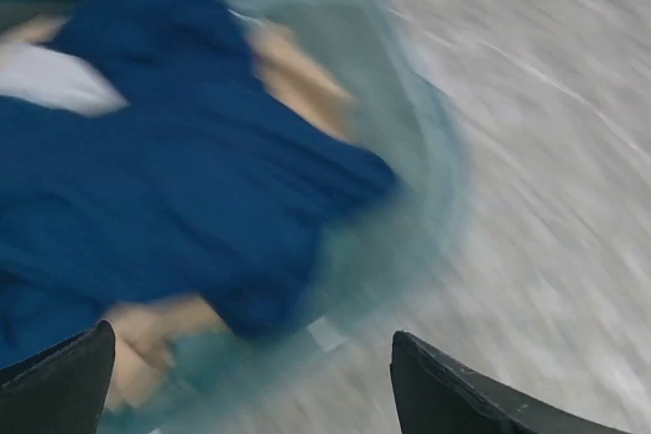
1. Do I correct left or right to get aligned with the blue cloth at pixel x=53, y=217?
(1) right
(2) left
(2)
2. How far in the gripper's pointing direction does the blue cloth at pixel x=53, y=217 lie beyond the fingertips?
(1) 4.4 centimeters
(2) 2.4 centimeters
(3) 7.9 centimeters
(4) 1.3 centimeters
(3)
